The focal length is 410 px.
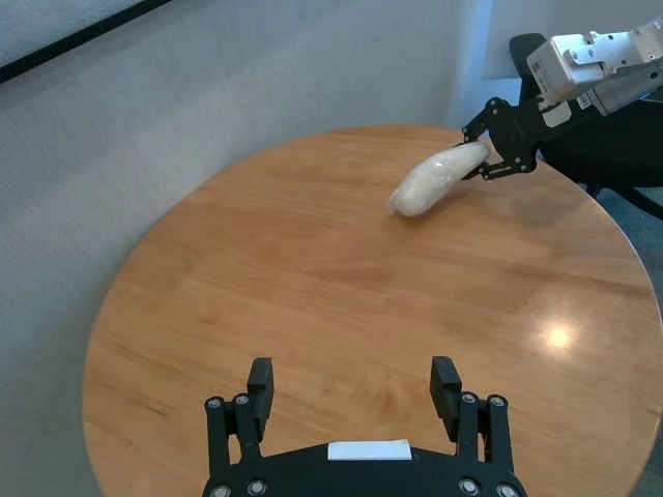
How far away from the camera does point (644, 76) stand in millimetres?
349

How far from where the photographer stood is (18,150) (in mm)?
430

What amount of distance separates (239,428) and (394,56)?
35.85 inches

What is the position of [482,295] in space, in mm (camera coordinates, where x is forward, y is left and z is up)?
(403, -154, -43)

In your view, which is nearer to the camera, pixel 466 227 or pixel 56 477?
pixel 466 227

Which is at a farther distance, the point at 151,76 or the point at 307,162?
the point at 307,162

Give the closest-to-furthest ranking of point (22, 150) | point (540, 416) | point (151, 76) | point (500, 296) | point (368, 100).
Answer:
point (540, 416)
point (500, 296)
point (22, 150)
point (151, 76)
point (368, 100)

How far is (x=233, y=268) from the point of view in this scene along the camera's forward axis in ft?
1.626

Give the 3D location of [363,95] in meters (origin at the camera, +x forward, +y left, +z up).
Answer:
(0.856, -0.077, 0.332)

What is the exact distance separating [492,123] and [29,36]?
0.478m

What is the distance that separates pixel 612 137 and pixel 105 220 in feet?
3.565

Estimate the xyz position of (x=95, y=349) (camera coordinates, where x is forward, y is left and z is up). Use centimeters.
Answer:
(45.4, 26.0, -10.9)

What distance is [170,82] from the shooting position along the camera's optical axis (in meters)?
0.530

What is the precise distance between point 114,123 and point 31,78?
9.4 centimetres

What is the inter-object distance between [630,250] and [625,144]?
2.306 ft

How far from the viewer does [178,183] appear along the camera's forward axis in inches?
23.57

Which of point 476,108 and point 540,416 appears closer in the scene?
point 540,416

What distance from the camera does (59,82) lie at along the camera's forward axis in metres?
0.436

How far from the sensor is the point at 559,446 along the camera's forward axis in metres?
0.303

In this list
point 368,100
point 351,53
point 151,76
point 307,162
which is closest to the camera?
point 151,76

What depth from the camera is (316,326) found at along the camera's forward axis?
417 millimetres

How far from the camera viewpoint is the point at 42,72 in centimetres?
42.1

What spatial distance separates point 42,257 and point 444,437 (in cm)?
49.1
